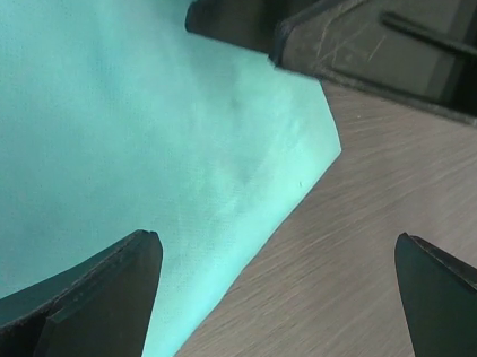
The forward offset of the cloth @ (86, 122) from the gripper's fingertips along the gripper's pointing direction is 0.047 metres.
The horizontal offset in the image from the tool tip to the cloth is 0.073 metres left.
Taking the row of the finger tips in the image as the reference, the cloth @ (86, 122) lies above it.
